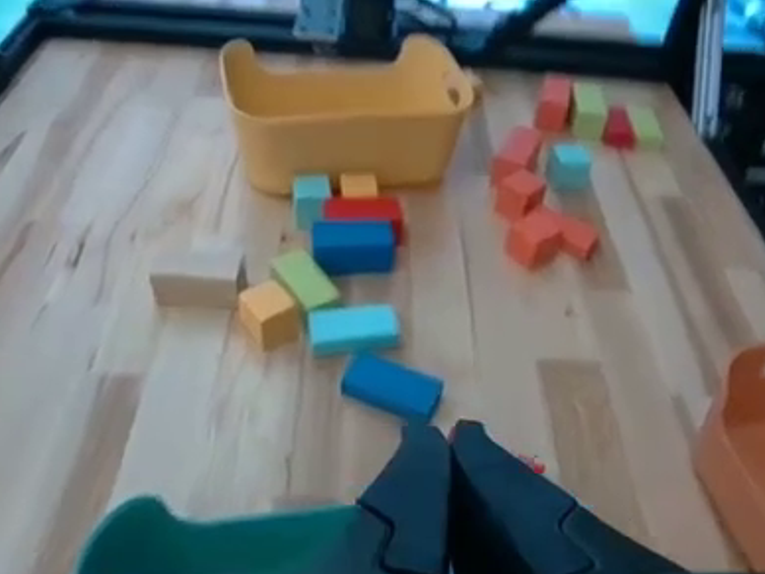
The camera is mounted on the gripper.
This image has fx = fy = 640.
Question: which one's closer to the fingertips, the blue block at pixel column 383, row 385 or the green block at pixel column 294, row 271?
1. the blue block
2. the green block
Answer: 1.

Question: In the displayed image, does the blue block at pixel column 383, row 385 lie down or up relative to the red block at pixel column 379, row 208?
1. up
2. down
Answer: 2.

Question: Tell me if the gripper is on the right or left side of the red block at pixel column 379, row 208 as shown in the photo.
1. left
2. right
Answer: 2.

